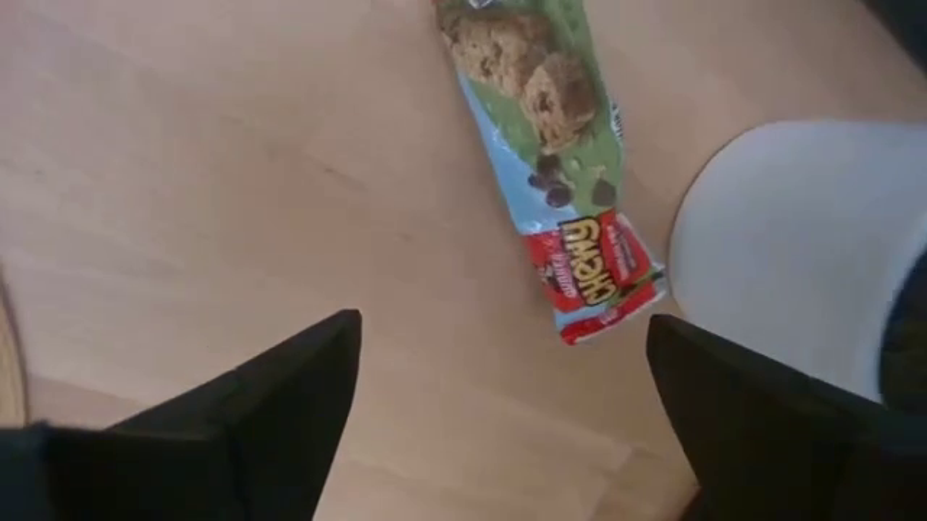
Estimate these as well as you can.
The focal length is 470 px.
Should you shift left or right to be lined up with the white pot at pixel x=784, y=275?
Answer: right
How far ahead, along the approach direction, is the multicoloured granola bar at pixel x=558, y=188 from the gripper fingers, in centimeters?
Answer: 4.0 centimeters or so.
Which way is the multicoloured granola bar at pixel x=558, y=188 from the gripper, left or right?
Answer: That's right.
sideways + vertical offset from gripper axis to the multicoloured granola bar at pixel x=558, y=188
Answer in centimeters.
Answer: The gripper should go 1.7 centimeters to the right and 2.7 centimeters up.
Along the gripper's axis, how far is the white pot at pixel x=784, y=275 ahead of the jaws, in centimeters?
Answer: Still 3.5 centimeters.
